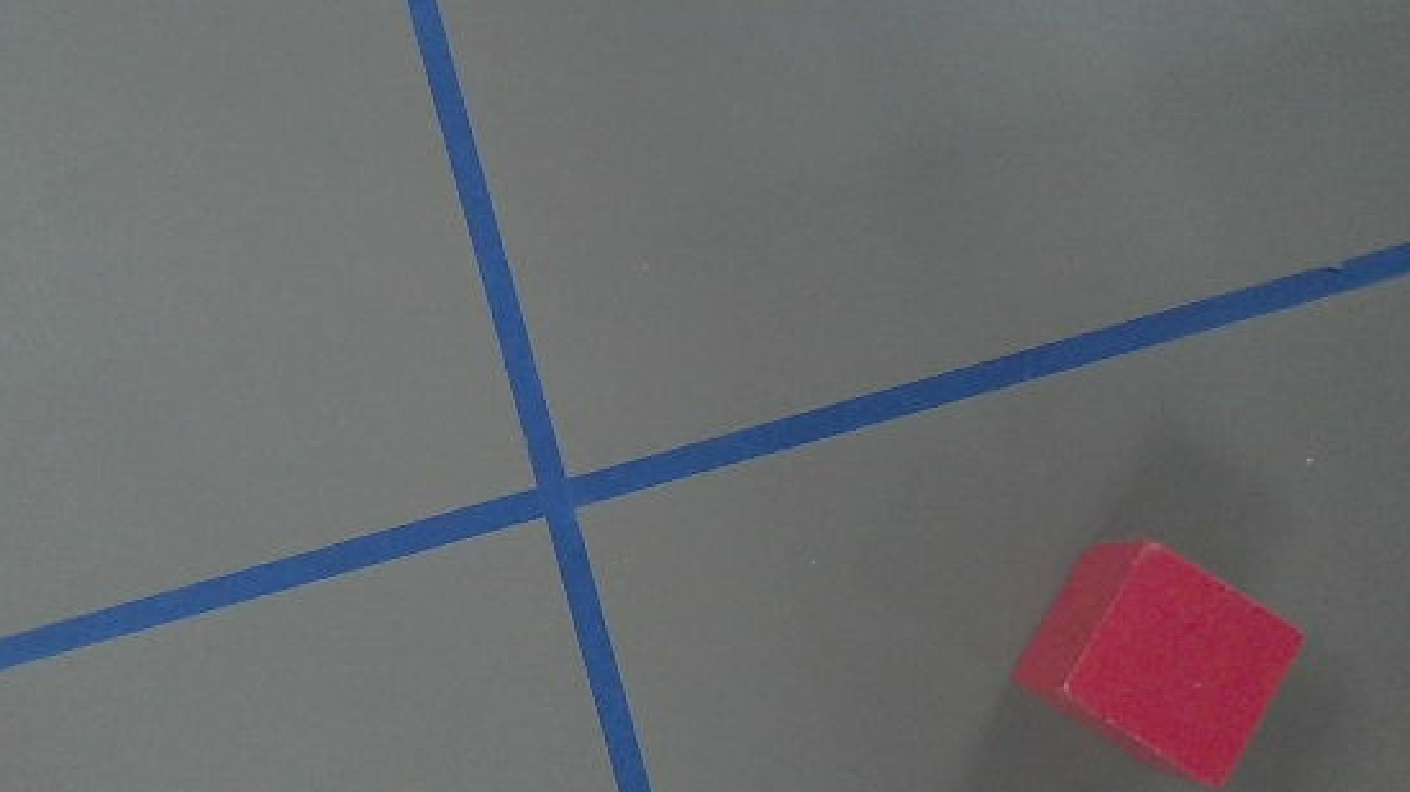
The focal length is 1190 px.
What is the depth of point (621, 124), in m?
0.409
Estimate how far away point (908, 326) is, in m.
0.397
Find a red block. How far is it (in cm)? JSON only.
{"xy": [1157, 654], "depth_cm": 33.4}
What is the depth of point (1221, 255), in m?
0.395
